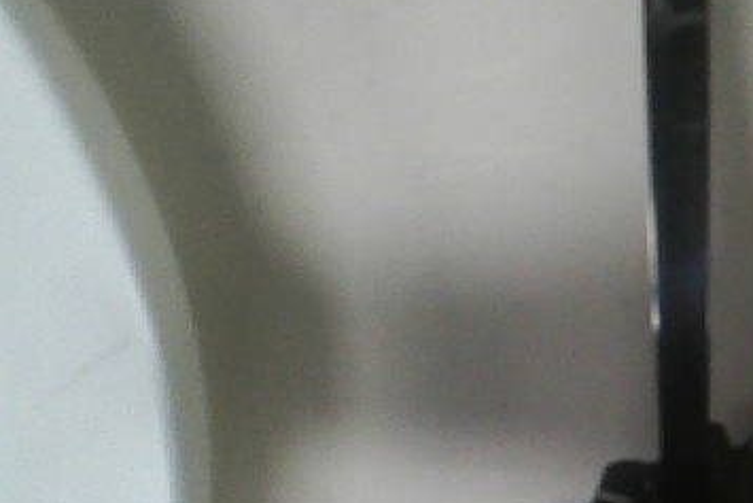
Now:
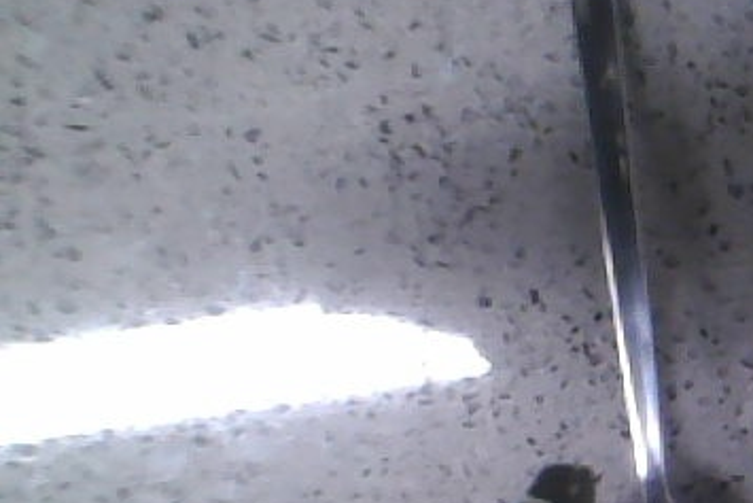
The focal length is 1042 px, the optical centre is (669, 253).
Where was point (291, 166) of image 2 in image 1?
out of view
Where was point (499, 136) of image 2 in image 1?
out of view
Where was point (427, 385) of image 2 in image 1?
out of view
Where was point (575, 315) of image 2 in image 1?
out of view
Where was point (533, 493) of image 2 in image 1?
on the gripper
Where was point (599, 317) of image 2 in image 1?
out of view
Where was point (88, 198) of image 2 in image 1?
out of view
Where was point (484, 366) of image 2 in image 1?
out of view
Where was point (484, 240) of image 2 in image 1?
out of view
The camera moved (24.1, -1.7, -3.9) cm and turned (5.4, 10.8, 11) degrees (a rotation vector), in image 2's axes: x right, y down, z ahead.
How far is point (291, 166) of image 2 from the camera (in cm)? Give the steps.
Same point in image 1: out of view, so can't triangulate
Depth by eye ≈ 18.1 cm
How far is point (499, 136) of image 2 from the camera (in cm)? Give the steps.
Same point in image 1: out of view, so can't triangulate
Depth by eye ≈ 18.4 cm
